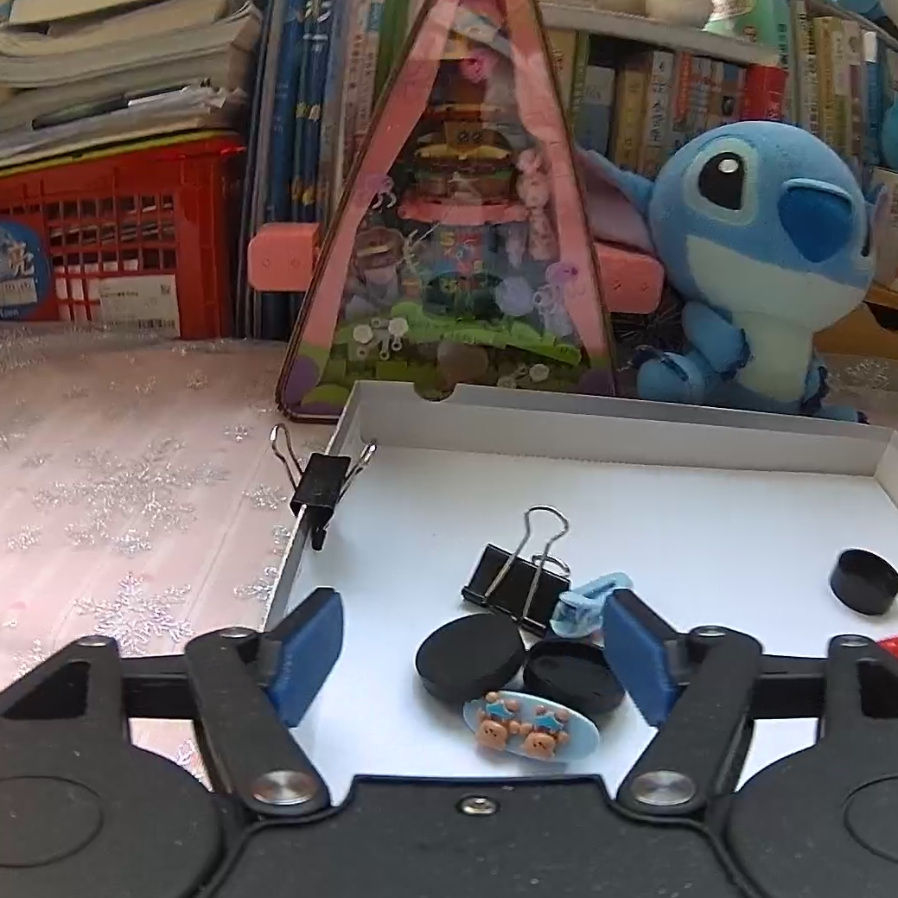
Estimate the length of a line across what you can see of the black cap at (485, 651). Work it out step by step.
Real size: about 3.3 cm
Opposite edges: (420, 677), (521, 637)
Size in the image = sqrt((521 - 420)^2 + (677 - 637)^2) = 109 px
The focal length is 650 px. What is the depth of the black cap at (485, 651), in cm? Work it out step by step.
Depth = focal length * real size / size in the image = 650 * 3.3 / 109 = 19.7 cm
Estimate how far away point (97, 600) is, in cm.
20.0
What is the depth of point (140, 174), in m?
0.341
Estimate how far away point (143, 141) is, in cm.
32.1
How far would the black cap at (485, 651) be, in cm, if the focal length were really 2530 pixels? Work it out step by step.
Depth = focal length * real size / size in the image = 2530 * 3.3 / 109 = 76.6 cm
